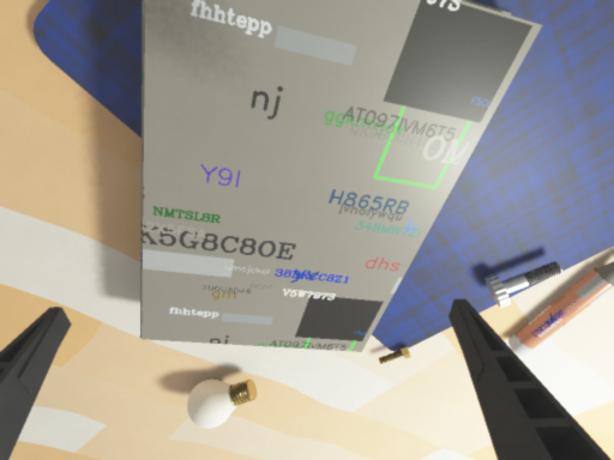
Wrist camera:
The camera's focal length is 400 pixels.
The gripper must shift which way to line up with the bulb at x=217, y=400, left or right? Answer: From what I can see, left.
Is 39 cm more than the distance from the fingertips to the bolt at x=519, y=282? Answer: Yes.
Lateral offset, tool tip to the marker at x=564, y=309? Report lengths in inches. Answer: Estimate: 7.0 in right.
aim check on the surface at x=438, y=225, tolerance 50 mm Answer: No.
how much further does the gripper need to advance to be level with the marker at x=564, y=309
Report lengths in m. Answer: I'd say 0.095 m.
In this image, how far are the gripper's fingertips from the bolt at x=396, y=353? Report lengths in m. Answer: Around 0.192 m, I'd say.
